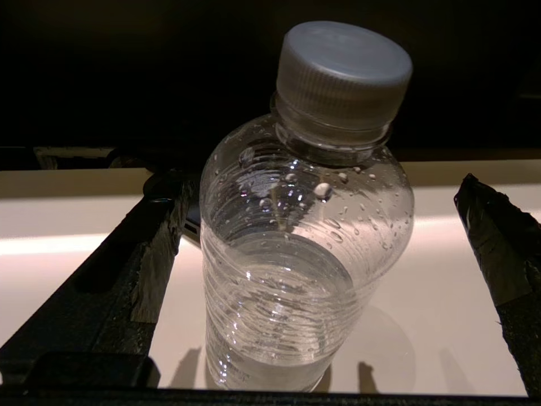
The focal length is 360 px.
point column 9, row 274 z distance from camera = 9.3 inches
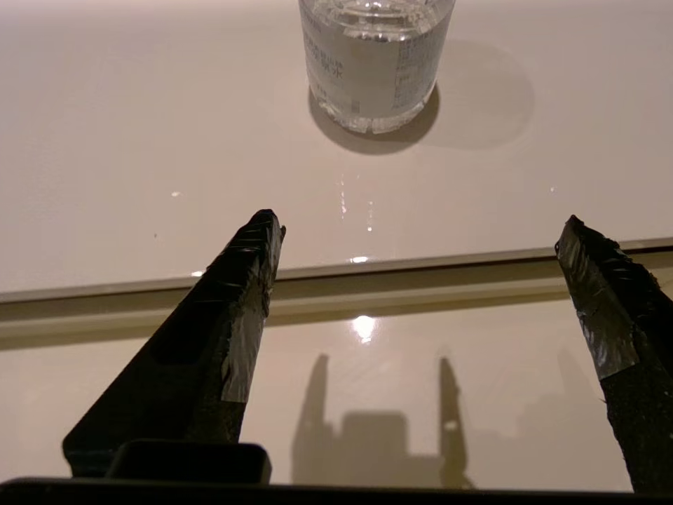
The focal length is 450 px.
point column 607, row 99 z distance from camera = 9.1 inches
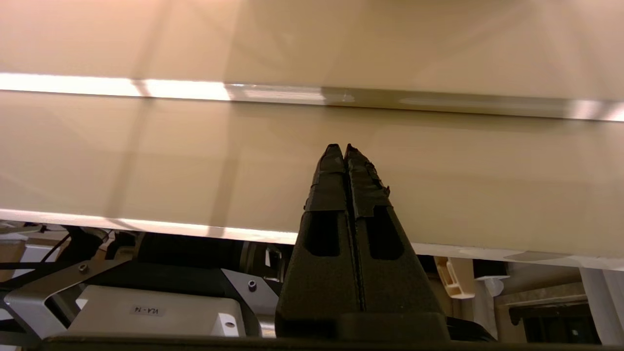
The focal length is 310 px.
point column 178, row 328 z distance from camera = 17.3 inches
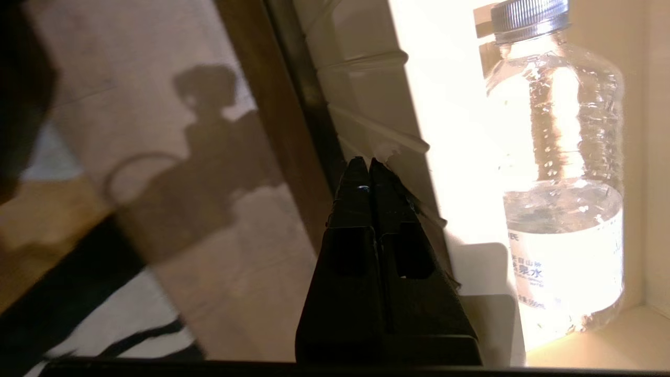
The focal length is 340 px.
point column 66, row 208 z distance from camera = 18.0 inches
